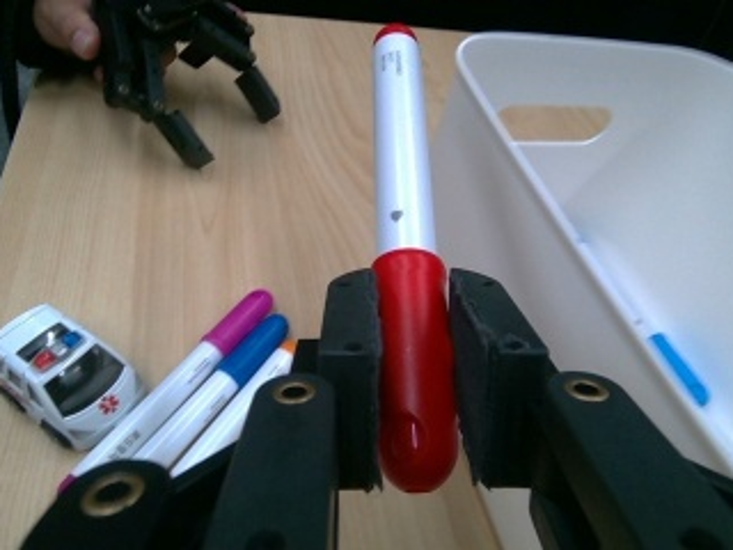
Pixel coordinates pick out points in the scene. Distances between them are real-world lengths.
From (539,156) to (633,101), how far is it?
0.059m

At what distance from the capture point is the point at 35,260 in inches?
11.11

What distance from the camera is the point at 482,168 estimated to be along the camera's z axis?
0.645ft

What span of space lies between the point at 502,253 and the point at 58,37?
0.334 m

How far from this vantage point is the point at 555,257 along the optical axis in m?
0.158

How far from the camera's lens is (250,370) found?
251mm

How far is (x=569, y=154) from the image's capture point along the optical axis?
12.19 inches

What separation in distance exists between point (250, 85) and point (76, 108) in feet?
0.427

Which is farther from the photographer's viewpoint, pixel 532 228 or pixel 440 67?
pixel 440 67

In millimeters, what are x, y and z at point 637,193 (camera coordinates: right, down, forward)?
(177, -53, 322)

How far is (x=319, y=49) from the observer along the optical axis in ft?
1.641

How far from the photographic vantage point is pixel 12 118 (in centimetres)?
36.8

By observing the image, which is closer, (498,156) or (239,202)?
(498,156)

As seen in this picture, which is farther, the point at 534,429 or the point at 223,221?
the point at 223,221

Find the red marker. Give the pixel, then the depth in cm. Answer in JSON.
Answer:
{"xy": [406, 230], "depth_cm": 10.8}

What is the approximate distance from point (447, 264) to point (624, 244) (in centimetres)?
17.2

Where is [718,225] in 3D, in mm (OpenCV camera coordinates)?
(203, -28, 284)

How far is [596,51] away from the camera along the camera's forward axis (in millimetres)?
256
